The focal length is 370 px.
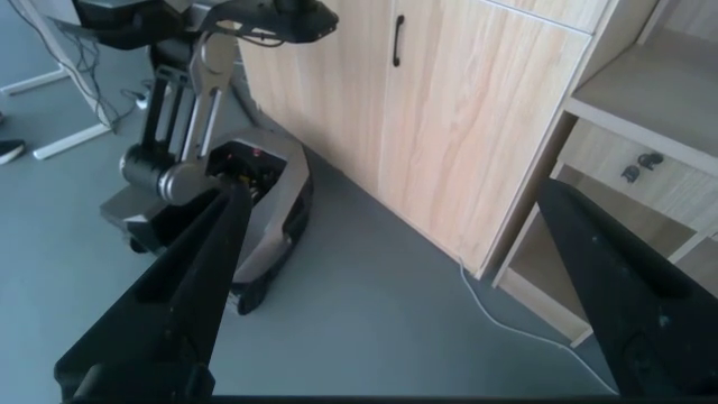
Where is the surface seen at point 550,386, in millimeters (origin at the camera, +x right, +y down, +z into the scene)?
(466, 451, 922)

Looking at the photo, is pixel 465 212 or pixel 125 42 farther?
pixel 465 212

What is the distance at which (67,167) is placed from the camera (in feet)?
4.247

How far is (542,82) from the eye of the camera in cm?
65.9

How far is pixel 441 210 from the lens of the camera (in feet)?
3.359

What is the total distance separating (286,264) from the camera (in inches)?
43.35

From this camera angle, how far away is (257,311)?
1.004 m

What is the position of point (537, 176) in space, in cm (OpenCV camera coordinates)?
(37.6, -6.4, 79.8)

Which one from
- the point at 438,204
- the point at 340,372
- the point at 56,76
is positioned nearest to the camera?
the point at 340,372

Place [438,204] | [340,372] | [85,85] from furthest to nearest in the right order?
[85,85], [438,204], [340,372]

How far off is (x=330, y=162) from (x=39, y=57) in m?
1.596

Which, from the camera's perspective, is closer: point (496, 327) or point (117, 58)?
point (496, 327)

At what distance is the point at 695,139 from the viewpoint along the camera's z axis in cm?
57.3

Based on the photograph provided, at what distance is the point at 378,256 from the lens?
1.128 metres

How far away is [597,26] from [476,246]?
580 mm

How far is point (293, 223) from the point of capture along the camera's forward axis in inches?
39.69

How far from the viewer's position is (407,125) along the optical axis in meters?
0.939

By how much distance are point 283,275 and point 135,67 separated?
136.2 centimetres

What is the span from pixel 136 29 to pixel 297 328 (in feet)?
2.465

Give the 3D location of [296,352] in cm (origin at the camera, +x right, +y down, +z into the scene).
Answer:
(-17.1, 37.5, 94.1)

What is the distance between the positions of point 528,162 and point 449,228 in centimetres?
33.4

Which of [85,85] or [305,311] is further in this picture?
[85,85]

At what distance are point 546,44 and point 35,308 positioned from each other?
134.3cm
